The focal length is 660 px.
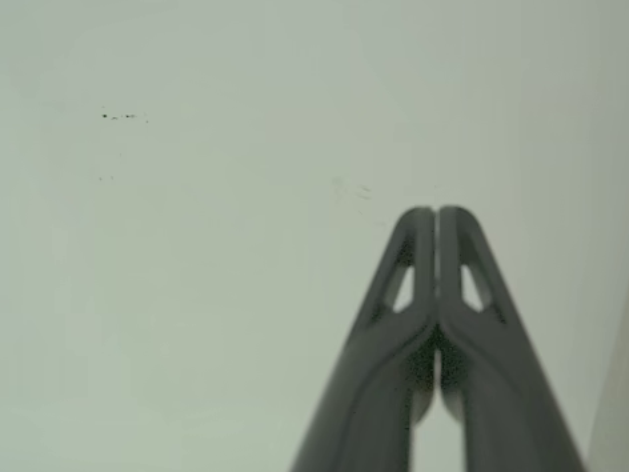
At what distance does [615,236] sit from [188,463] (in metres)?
0.773

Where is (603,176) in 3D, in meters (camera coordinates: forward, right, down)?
(0.629, 0.296, -0.061)

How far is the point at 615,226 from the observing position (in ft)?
2.186

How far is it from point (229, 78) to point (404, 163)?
191 millimetres

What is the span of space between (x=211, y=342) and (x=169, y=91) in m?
0.370

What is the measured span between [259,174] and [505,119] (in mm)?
267

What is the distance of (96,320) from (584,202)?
2.098 feet

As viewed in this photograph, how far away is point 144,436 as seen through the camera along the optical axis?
1080 mm

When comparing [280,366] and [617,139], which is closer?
[617,139]

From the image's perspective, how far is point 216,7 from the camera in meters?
0.598

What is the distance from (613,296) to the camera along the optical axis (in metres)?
0.726

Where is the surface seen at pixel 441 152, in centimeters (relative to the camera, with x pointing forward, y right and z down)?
(65.0, 12.9, -8.6)

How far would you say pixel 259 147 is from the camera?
690 mm

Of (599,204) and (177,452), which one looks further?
(177,452)

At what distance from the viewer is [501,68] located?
577 mm

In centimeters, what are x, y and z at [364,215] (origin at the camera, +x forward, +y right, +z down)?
(72.1, 5.6, -2.4)

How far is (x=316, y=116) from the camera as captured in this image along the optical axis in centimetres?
65.2

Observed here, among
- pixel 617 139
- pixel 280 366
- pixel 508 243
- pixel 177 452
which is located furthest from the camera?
pixel 177 452

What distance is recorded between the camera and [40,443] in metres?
1.045

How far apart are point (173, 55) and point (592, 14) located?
0.390 meters

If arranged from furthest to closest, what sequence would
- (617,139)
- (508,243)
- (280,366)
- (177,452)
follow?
1. (177,452)
2. (280,366)
3. (508,243)
4. (617,139)

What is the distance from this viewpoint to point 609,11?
0.521 meters
